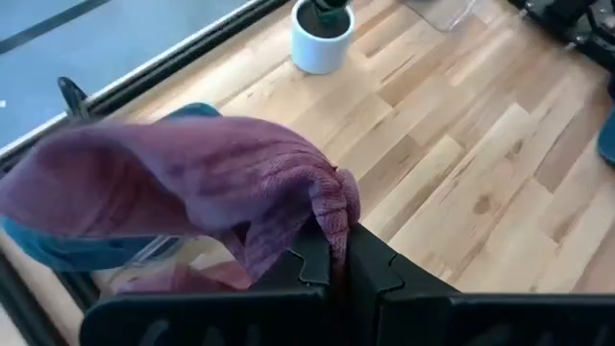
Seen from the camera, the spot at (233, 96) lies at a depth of 0.48 m.
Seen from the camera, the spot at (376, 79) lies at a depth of 0.52 m.
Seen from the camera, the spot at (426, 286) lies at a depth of 0.06 m.
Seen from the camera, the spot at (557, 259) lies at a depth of 0.44 m.
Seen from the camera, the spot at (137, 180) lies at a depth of 0.13 m.
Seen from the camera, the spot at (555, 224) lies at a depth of 0.45 m.
